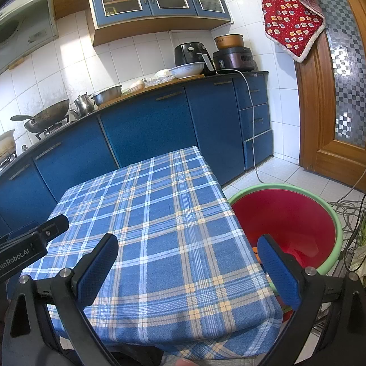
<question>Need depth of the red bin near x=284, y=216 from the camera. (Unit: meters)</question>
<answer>0.368 m</answer>
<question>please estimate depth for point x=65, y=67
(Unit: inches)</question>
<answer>32.0 in</answer>
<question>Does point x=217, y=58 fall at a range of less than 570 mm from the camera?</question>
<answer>No</answer>
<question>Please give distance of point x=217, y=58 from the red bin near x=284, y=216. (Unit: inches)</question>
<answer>49.1 in</answer>
